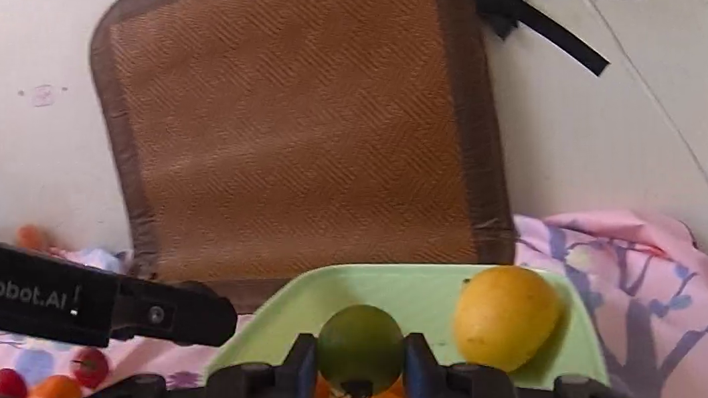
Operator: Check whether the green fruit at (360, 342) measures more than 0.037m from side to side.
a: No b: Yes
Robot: a
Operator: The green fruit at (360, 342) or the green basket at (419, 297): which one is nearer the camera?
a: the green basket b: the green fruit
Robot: b
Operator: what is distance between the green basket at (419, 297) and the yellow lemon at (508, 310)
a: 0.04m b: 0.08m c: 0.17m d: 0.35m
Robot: b
